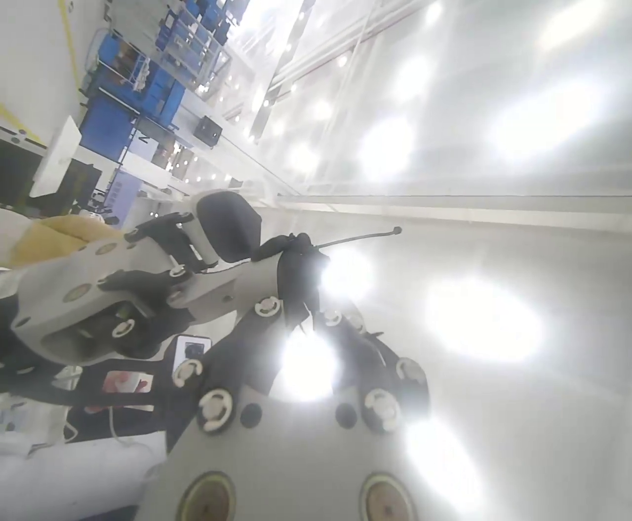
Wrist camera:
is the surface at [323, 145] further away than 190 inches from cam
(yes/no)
Yes.
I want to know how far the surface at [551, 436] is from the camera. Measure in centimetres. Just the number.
439.0
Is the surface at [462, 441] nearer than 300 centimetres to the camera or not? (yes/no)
No.
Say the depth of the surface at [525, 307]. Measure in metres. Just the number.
4.902
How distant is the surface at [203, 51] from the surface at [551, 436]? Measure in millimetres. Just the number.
10785
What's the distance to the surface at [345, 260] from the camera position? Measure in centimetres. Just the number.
722.2
